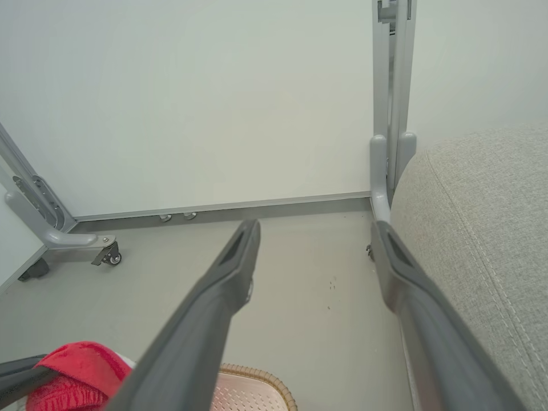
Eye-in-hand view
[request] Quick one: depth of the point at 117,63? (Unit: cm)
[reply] 64.5cm
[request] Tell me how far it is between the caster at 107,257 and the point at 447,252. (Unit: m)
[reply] 0.848m
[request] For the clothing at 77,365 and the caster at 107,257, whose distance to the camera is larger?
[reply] the caster
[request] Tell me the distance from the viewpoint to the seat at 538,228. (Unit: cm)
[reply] 20.4cm
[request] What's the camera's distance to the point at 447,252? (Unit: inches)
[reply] 10.0in
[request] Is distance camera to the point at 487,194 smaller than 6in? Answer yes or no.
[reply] no
